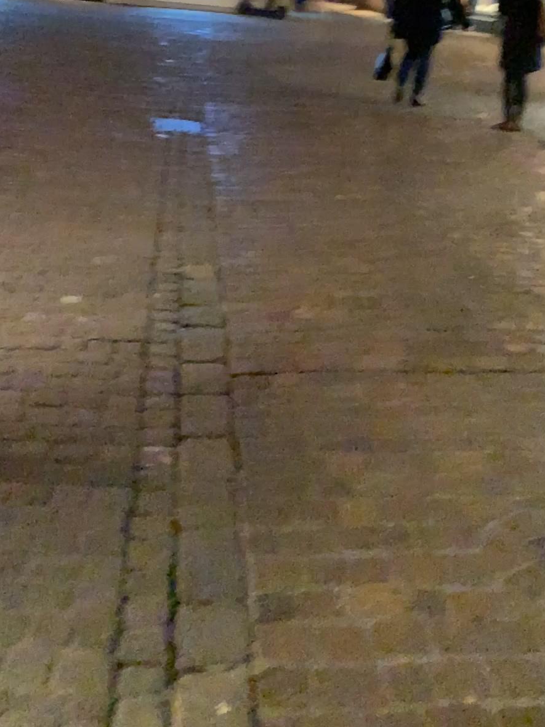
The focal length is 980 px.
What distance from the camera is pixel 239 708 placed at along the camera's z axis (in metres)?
1.82

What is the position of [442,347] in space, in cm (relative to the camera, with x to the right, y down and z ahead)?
(59, -6, 343)

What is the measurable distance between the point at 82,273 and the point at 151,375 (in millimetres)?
953

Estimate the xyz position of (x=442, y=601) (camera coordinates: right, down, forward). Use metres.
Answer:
(0.36, 0.50, 2.13)

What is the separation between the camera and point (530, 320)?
3.77 m

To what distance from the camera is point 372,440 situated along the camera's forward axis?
277 centimetres

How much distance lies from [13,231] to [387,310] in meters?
1.68

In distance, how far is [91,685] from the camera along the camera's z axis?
1.84m

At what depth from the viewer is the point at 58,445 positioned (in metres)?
2.62

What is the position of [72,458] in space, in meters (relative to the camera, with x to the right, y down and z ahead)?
(-0.51, 0.24, 2.56)

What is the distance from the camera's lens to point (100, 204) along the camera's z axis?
4.80 m

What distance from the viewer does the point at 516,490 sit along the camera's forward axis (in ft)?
8.43

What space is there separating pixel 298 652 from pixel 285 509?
1.65ft

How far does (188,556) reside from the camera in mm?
2226

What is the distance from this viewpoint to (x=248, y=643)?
1979 millimetres
